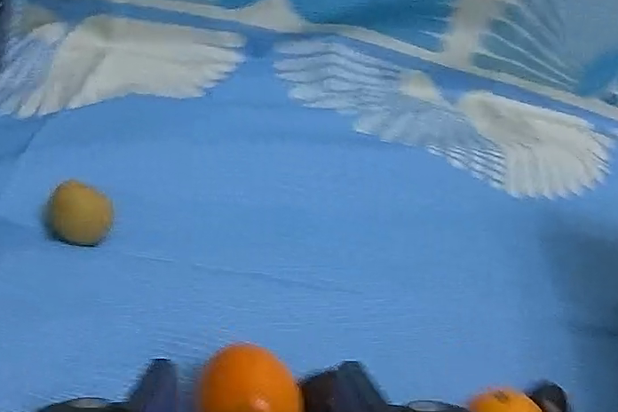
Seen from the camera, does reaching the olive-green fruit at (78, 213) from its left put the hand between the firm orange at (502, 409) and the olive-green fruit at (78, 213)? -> No
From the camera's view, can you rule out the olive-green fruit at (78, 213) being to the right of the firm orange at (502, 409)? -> Yes
